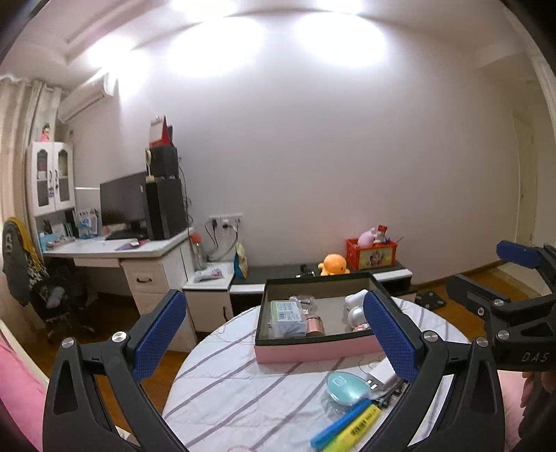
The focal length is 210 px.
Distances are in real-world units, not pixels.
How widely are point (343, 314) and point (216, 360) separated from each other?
288mm

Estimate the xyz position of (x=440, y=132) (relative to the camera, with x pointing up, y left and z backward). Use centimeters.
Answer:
(83.6, -145.0, -129.8)

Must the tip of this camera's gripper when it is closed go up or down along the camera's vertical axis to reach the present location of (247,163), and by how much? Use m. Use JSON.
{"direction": "up", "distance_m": 0.479}

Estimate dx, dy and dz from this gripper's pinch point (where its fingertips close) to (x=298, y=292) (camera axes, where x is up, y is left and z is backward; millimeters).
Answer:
(-128, -65, -401)

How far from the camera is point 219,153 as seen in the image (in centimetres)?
139.7

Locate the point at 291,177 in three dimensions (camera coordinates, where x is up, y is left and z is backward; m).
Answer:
(0.353, -0.125, -1.423)

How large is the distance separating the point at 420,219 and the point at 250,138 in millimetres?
1479

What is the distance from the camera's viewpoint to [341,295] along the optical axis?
1.717 feet

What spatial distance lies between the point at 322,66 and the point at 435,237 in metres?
1.695

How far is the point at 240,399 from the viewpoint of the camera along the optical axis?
245mm

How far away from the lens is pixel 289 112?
4.353ft

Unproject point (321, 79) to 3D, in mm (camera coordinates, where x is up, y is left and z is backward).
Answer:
(1090, -356, -1261)

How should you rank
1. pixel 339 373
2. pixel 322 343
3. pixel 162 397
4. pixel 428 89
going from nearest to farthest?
1. pixel 339 373
2. pixel 322 343
3. pixel 162 397
4. pixel 428 89

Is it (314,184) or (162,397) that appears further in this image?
(314,184)

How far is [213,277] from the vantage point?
128.2 cm

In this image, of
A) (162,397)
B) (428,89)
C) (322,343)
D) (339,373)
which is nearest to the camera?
(339,373)

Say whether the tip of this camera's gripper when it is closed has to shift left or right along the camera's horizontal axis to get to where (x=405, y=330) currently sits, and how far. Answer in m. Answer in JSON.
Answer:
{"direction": "right", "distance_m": 0.054}

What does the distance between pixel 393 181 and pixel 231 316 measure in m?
1.479

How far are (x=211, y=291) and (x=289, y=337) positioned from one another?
0.964m

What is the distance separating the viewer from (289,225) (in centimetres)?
149.2

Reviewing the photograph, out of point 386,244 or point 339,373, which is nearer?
point 339,373

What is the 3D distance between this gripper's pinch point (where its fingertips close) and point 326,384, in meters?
0.260

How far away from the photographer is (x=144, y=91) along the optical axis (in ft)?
4.210

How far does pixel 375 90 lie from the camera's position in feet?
4.127

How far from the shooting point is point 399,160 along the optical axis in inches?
54.09

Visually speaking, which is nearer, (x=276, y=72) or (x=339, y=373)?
(x=339, y=373)

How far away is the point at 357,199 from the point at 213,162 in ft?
3.448
